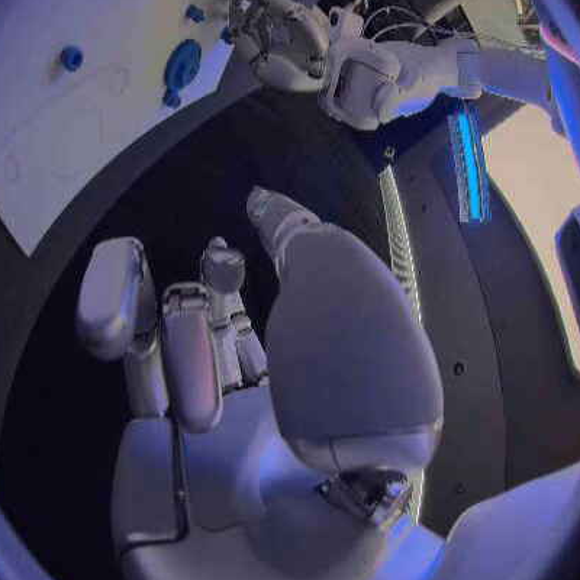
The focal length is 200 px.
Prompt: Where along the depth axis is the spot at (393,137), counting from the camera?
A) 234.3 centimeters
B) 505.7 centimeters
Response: A)

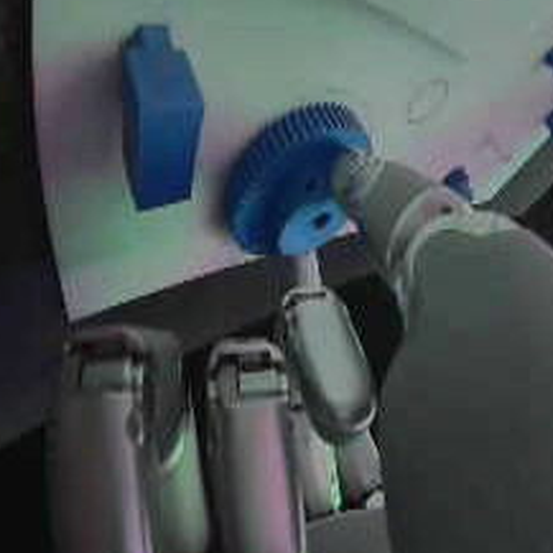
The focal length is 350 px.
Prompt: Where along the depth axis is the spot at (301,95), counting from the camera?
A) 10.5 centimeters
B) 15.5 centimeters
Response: A)

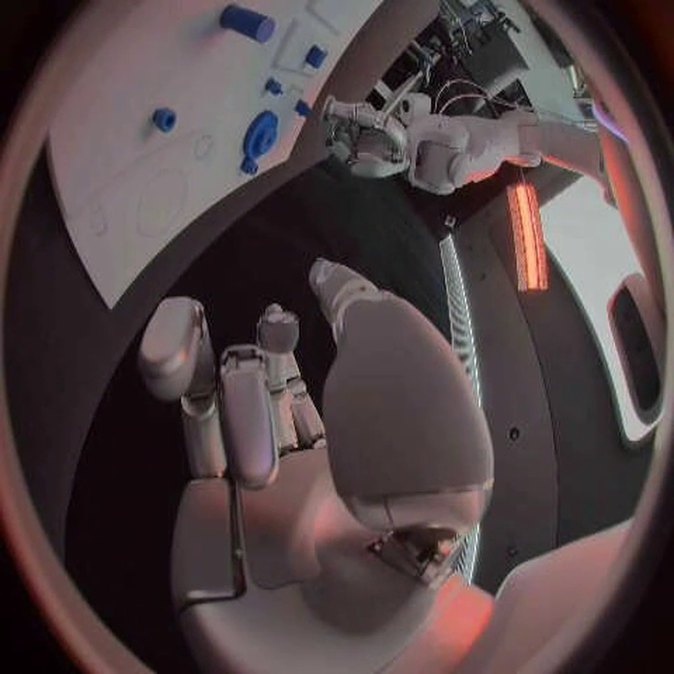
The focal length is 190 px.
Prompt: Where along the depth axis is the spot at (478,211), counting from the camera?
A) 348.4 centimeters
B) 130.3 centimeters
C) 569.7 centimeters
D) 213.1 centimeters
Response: D)

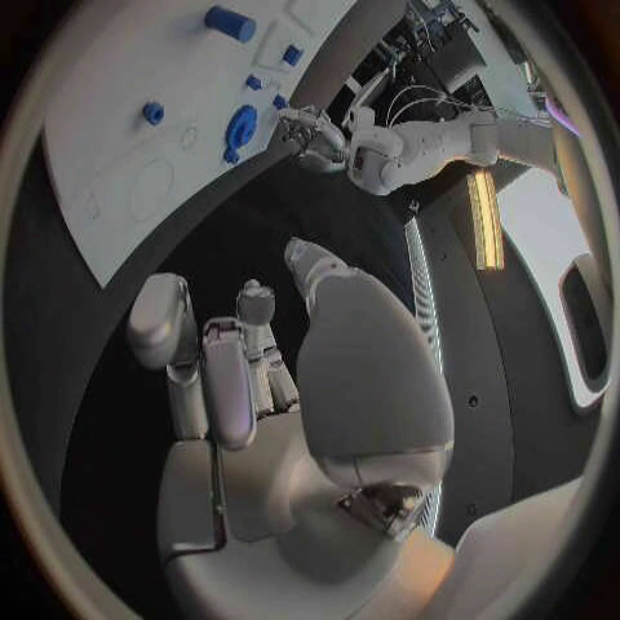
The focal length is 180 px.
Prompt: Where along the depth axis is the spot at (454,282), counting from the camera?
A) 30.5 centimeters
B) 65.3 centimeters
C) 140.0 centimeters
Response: C)

